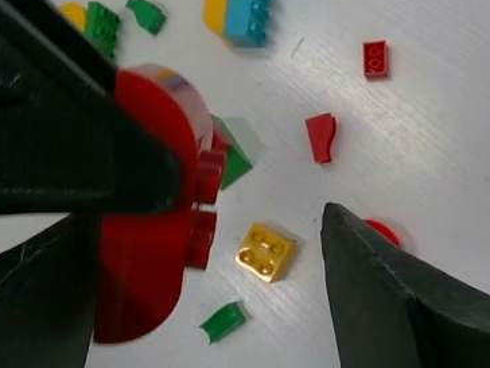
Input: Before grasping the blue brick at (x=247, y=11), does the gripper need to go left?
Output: No.
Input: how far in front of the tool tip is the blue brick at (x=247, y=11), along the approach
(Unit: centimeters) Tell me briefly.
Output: The approach depth from the fingertips to the blue brick at (x=247, y=11) is about 24 centimeters.
